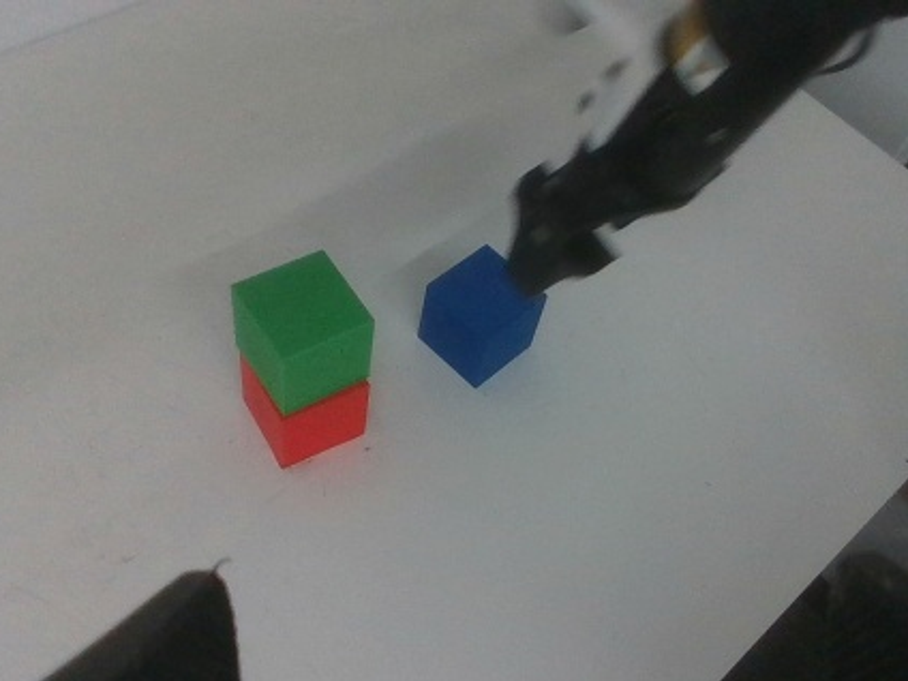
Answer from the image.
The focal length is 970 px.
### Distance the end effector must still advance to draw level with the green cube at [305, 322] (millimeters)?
I'd say 328 mm.

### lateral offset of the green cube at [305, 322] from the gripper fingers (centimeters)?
About 9.3 cm left.

